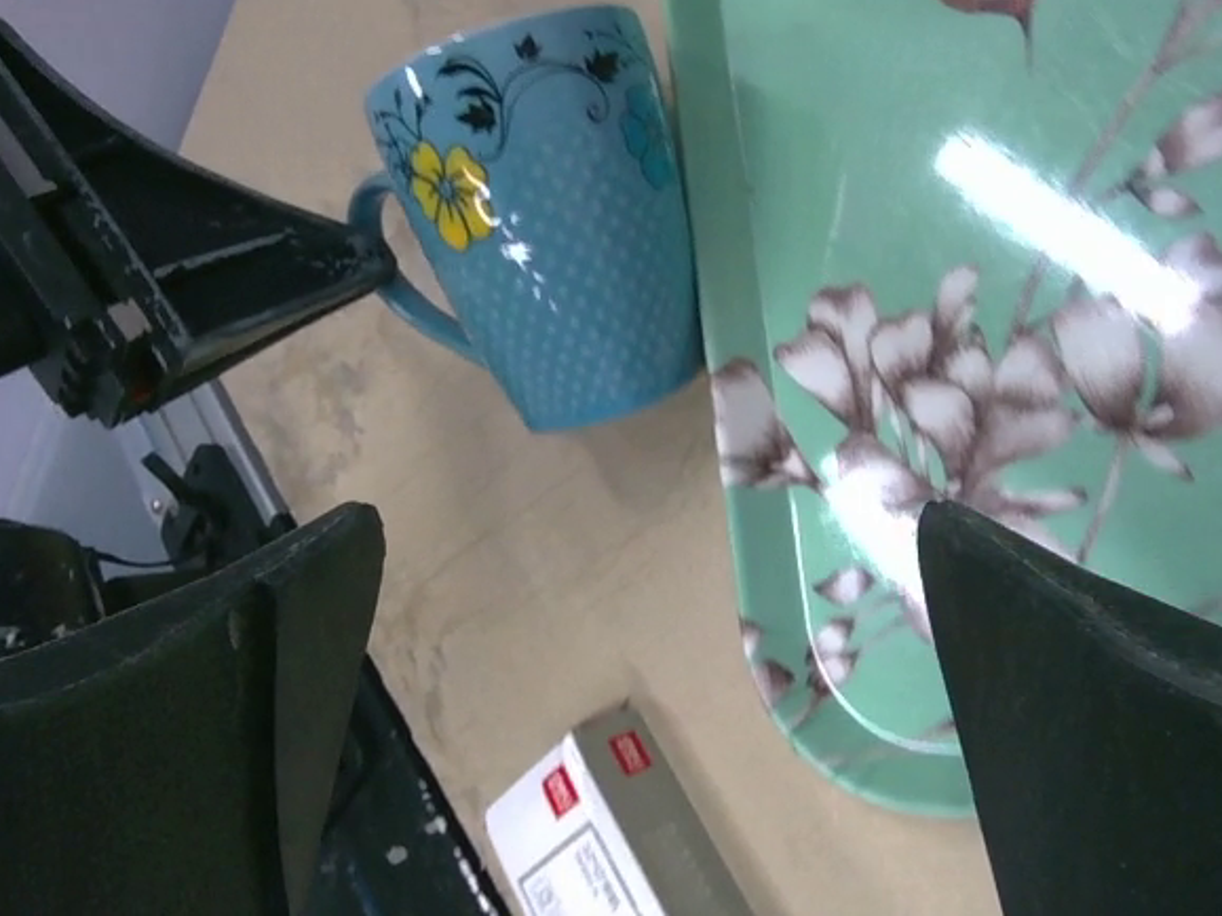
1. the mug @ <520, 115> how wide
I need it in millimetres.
71
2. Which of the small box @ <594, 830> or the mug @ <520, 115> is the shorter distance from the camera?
mug
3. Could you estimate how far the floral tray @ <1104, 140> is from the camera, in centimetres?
21.3
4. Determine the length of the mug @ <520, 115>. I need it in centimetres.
10.2
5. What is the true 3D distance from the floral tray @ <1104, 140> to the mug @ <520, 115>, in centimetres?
13.8
